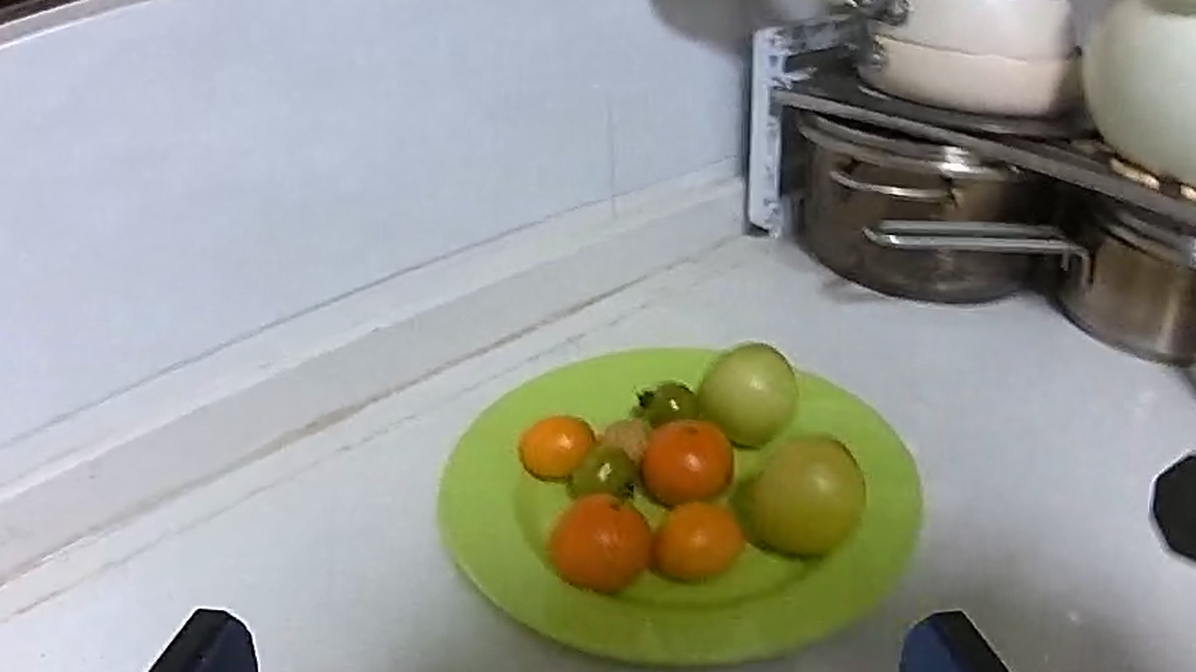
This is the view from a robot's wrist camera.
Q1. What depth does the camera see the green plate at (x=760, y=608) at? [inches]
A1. Around 12.6 in.

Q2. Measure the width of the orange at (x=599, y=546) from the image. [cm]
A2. Just about 4.0 cm.

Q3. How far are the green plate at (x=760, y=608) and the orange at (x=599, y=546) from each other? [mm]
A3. Best guess: 69 mm.

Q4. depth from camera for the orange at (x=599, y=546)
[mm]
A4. About 326 mm from the camera.

